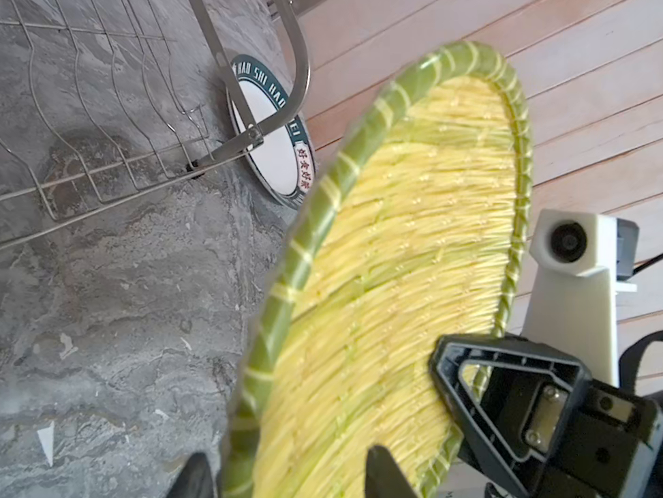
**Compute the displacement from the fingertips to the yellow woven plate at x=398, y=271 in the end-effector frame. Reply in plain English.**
Along the gripper's own axes, the yellow woven plate at x=398, y=271 is offset from the fingertips by 3.9 cm to the right, 0.0 cm up and 7.0 cm forward.

